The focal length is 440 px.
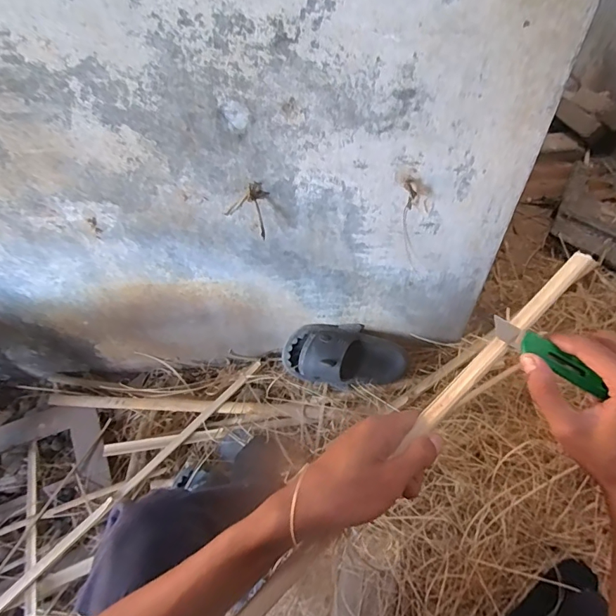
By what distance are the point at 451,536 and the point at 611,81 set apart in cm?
149.4

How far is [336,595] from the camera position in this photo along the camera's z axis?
2.483 feet

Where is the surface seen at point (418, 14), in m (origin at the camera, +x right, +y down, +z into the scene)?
(0.122, -0.324, 0.480)

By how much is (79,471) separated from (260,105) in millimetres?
868

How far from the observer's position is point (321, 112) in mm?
575

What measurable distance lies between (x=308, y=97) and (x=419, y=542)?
757mm

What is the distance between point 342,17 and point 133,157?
13.27 inches

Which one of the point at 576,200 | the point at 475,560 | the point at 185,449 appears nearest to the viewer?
the point at 475,560

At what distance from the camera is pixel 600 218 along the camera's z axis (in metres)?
1.24

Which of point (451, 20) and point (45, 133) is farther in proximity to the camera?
point (45, 133)

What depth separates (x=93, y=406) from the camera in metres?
1.04

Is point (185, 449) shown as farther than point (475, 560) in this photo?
Yes

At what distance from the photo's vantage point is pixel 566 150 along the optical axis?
4.610ft

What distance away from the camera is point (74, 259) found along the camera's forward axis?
0.79 meters

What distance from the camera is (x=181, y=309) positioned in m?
0.92

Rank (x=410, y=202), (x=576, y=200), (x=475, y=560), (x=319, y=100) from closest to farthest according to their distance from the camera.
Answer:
(x=319, y=100) → (x=410, y=202) → (x=475, y=560) → (x=576, y=200)

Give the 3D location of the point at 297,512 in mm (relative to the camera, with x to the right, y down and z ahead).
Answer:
(-8, 150, 318)

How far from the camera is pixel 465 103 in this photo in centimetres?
56.8

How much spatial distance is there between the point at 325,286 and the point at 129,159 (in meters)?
0.42

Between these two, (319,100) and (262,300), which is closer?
(319,100)

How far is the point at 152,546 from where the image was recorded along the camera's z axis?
411mm

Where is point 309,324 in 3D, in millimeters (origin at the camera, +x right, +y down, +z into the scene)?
(4, 37, 976)

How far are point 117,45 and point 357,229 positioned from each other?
427mm
